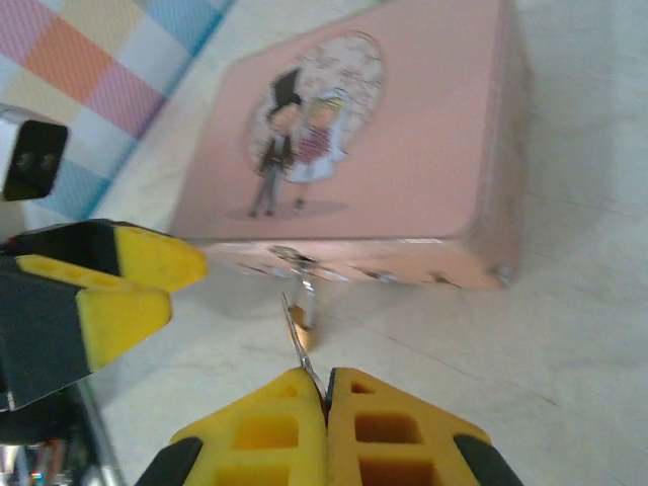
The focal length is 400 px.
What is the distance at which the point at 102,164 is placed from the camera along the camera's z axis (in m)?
0.673

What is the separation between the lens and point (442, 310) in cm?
25.6

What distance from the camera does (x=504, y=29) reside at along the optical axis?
205 mm

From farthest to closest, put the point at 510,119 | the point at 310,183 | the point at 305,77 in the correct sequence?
the point at 305,77 → the point at 310,183 → the point at 510,119

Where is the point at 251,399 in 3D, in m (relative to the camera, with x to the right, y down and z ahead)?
(-0.013, 0.030, 0.076)

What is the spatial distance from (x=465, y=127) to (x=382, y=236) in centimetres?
6.8

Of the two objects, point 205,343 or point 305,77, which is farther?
point 205,343

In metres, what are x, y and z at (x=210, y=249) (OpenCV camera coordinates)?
(-0.080, 0.004, 0.292)

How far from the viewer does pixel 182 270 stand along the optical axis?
0.863 feet

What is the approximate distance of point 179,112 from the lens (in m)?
0.584

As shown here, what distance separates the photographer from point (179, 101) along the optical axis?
59.9cm

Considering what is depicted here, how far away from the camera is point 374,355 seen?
10.67 inches

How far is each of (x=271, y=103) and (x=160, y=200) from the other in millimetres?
281

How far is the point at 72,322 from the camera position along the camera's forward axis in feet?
0.508

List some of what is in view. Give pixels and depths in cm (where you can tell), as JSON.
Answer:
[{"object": "padlock", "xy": [308, 309], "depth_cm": 31.6}, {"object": "thin silvery key", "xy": [304, 359]}]

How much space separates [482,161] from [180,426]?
1.065ft

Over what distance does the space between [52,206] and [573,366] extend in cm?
73.9

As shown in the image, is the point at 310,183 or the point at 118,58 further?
the point at 118,58
